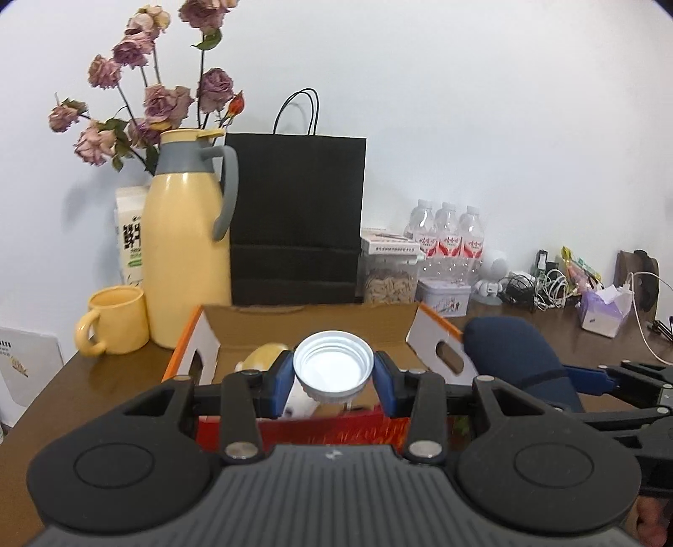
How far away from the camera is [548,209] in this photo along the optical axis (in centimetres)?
72.6

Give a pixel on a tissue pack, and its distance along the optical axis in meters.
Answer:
[601, 311], 0.523 meters

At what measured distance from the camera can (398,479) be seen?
0.050m

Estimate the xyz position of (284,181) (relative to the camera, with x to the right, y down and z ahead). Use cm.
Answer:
(-8.7, -17.3, 52.1)

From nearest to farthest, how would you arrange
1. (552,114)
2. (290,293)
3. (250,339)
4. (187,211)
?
(187,211) < (250,339) < (290,293) < (552,114)

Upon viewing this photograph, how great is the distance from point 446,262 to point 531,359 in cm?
52.0

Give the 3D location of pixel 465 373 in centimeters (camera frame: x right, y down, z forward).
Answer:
(15.5, 10.9, 33.9)

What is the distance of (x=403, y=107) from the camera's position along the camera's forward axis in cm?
60.5

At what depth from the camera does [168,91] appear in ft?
1.135

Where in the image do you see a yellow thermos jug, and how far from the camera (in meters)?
[189,252], 0.383 meters

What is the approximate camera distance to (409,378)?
108 mm

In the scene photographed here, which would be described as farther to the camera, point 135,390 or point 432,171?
point 432,171

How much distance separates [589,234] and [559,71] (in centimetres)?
53.0

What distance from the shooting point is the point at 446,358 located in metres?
0.383

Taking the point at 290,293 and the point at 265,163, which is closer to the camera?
the point at 265,163

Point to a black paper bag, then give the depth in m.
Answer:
(296,219), 0.539 m

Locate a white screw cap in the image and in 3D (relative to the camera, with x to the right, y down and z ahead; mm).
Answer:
(333,367), at (-1, 40, 144)

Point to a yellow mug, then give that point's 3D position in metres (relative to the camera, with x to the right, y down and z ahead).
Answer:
(113, 322), at (-0.309, 0.057, 0.357)

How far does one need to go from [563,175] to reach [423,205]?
1.650ft

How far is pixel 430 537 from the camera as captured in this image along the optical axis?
0.115 feet

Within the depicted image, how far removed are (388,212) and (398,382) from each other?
600 millimetres

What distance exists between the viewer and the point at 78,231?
56.4cm

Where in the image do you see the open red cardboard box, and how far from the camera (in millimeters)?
[292, 431], 215 millimeters
